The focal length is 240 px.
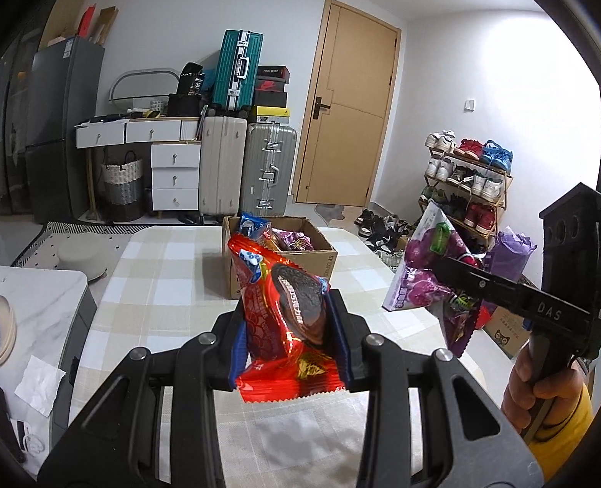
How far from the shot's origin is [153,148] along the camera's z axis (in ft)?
4.984

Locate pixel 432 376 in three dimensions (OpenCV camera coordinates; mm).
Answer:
(46, 46, 63)

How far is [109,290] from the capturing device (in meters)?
0.434

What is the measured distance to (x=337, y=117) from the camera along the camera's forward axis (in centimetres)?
259.7

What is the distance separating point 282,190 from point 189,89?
1.251 meters

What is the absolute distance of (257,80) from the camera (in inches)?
66.91

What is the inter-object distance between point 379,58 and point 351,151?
4.796 ft

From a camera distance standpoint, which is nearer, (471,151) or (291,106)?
(471,151)

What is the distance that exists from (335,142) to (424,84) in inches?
60.09

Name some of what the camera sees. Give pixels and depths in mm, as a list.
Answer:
- checked table (153, 285): 501 mm
- red cookie packet (283, 319): 99 mm

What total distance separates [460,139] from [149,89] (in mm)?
3224

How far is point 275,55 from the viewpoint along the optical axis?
6.371ft

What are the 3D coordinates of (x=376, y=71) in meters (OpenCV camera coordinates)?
(1.045, -2.280, 2.430)

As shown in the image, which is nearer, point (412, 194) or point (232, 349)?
point (232, 349)

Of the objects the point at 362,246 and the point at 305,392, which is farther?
the point at 362,246

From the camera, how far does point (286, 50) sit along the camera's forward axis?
6.393ft

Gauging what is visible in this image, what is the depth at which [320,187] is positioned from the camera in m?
3.004

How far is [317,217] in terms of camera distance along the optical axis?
270.3 centimetres
